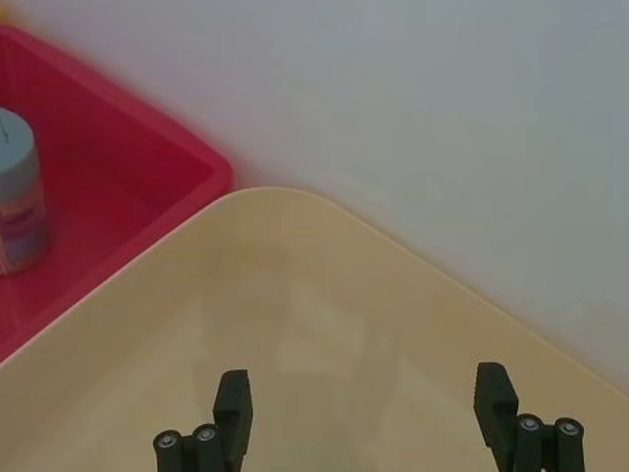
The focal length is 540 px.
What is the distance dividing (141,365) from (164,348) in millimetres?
15

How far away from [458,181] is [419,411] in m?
0.130

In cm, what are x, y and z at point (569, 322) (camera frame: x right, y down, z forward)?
(12.7, 4.3, 25.8)

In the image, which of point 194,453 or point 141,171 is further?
point 141,171

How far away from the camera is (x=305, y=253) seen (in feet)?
0.992

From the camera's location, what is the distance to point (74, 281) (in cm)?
30.5

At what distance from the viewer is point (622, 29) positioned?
0.603 ft

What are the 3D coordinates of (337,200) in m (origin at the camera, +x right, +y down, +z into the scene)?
(0.013, -0.020, 0.315)

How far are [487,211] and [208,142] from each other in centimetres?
18.5

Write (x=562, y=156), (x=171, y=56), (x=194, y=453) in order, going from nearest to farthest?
1. (x=194, y=453)
2. (x=562, y=156)
3. (x=171, y=56)

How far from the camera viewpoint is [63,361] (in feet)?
0.713

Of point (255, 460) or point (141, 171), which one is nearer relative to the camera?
point (255, 460)

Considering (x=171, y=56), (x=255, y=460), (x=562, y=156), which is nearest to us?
(x=562, y=156)

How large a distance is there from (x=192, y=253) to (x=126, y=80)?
0.156m

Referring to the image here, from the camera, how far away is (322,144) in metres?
0.301

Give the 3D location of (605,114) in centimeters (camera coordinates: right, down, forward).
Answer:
(11.1, -4.7, 20.2)

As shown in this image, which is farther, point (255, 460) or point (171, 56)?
point (171, 56)

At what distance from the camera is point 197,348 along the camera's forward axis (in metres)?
0.292

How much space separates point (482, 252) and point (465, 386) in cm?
7.7

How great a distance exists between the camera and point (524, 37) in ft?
0.677

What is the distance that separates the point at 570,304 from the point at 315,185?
0.504ft

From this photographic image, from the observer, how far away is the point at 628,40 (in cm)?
18.4

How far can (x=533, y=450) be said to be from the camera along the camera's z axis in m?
0.134
